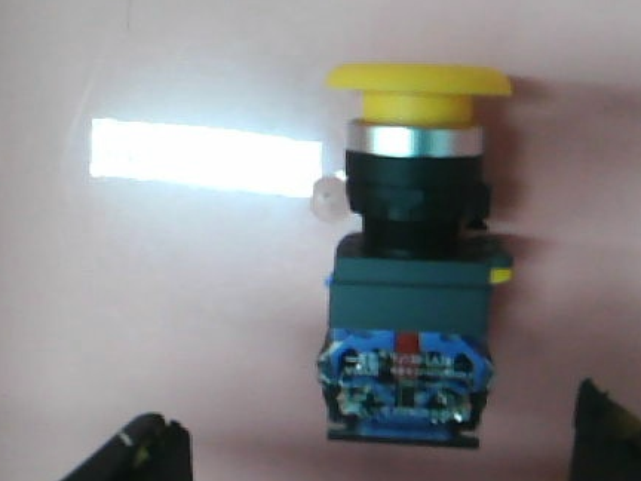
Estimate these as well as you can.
**Find a button. Give the pixel, then the depth in centimeters.**
(408, 281), 14.8 cm

**Compute the depth of pixel (615, 276) in camera coordinates. In centimeters, please.**
17.4

